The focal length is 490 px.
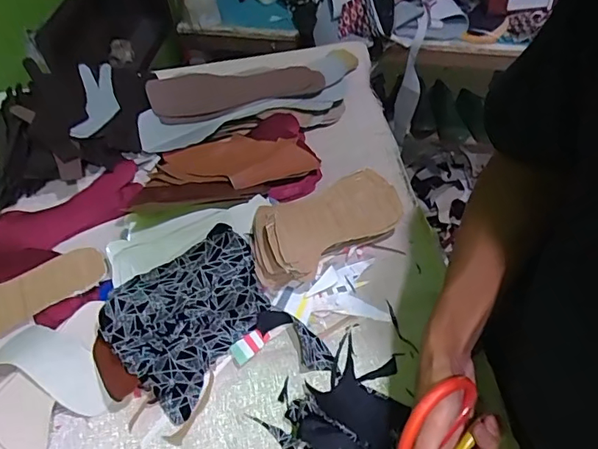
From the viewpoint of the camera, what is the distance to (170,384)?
502 mm

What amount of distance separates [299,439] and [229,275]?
17.8 cm

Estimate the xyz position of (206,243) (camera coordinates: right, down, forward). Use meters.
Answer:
(-0.101, 0.021, 0.537)

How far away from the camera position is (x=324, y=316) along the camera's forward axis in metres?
0.554

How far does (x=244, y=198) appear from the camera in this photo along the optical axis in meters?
0.601

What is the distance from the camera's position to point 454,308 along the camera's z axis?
428 millimetres

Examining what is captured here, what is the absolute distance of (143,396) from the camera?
0.504 metres

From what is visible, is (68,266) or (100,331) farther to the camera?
(68,266)

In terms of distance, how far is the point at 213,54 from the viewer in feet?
3.888

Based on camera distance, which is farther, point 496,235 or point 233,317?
point 233,317

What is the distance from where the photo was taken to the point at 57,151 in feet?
2.051

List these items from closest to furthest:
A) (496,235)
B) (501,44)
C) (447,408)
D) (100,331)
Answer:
(447,408) → (496,235) → (100,331) → (501,44)

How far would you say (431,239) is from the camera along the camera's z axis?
23.91 inches

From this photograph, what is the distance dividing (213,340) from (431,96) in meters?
1.076

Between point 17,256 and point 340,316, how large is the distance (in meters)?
0.403

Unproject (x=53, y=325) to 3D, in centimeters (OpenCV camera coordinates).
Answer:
(-27.3, 11.3, 54.5)

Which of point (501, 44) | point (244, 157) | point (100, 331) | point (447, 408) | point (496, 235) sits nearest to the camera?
point (447, 408)

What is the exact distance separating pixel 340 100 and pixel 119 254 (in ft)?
1.264

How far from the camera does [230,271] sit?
0.529 meters

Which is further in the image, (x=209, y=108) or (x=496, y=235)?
(x=209, y=108)

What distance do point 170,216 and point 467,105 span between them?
106.1 centimetres

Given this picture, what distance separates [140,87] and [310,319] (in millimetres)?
448

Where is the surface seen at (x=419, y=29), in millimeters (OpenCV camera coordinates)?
(245, -394, 994)
